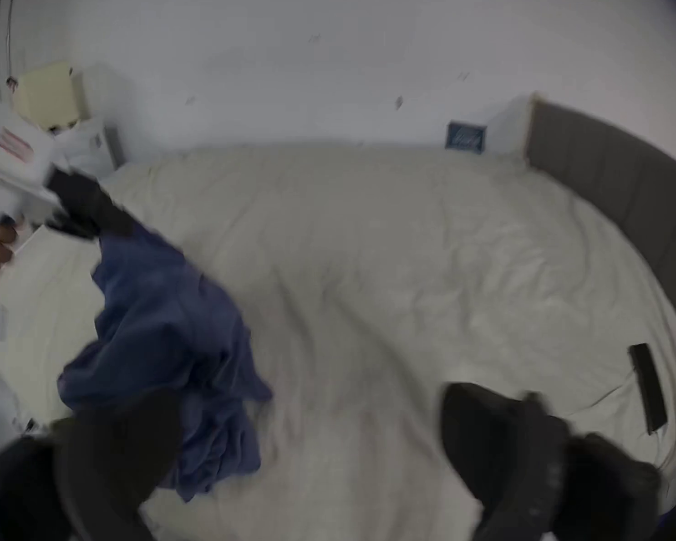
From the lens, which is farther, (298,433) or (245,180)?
(245,180)

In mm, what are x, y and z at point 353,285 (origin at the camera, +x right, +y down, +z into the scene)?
(21, 20, 348)

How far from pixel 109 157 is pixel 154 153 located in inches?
11.54

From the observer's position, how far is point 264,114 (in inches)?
38.90

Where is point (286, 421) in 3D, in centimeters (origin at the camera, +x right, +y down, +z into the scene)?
(-4.6, 14.4, 21.5)

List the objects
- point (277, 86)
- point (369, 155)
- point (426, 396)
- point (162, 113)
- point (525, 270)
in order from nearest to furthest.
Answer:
point (426, 396)
point (525, 270)
point (369, 155)
point (277, 86)
point (162, 113)

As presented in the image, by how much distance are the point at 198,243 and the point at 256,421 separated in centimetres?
33.2

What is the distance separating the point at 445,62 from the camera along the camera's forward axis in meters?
0.762

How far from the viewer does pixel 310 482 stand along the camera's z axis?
0.173 meters

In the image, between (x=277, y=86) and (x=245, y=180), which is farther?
(x=277, y=86)

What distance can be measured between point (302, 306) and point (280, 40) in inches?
43.39

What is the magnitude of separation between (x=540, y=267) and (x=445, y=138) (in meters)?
0.843

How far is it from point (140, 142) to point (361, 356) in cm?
164.7

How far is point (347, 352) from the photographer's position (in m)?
0.274

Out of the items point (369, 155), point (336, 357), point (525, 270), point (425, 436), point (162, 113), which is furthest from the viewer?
point (162, 113)

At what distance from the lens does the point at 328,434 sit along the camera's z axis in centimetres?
20.7

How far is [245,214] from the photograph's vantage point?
1.617 ft

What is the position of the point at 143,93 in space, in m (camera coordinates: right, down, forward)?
(-1.017, -0.955, 0.889)

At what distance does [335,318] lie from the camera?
12.13 inches

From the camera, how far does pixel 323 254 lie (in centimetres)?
39.7

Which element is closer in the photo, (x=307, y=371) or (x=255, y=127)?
(x=307, y=371)

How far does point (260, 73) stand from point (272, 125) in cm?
25.1

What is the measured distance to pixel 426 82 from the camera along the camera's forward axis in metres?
0.834
